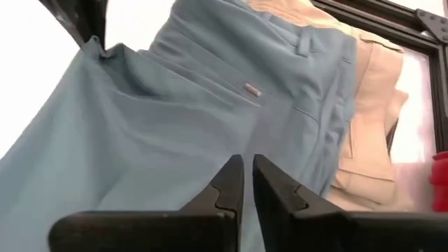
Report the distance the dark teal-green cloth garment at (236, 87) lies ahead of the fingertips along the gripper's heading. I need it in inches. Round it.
6 in forward.
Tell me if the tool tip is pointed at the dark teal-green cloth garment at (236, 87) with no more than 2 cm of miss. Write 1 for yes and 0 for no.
1
